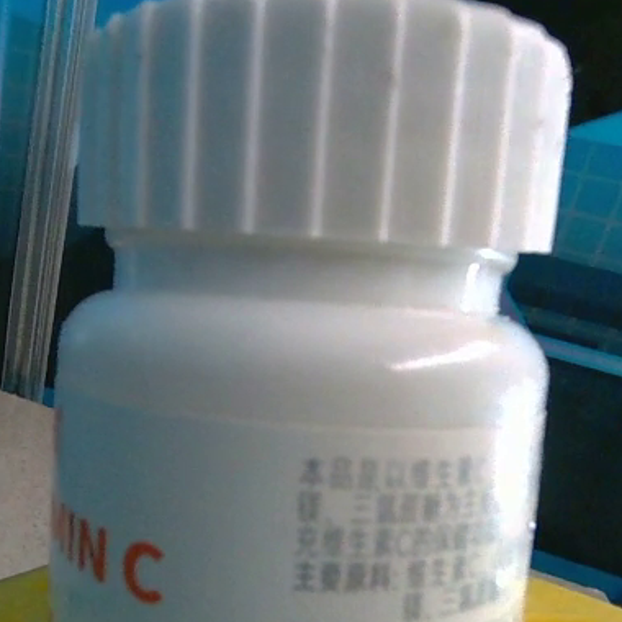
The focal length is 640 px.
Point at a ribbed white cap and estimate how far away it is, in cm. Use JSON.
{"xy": [323, 110], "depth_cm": 4.0}
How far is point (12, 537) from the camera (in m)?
0.501
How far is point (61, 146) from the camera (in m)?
0.702
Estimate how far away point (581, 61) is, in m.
0.159
